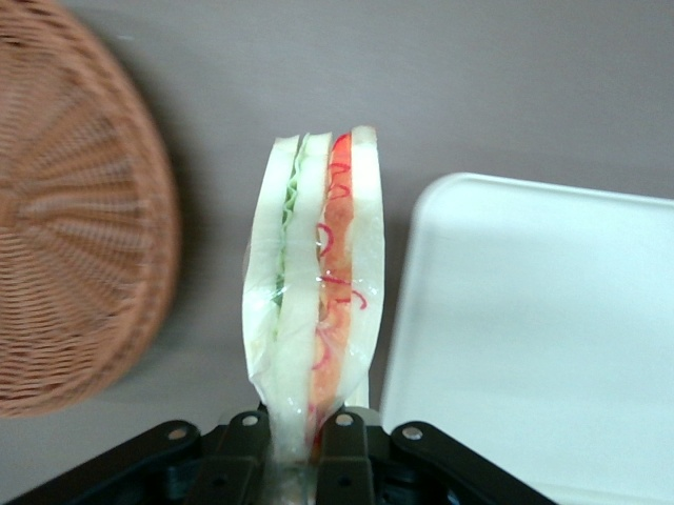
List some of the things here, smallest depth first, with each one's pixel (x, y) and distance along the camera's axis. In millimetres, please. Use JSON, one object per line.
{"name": "brown wicker basket", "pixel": [90, 228], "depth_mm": 293}
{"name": "white tray", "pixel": [534, 328], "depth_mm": 312}

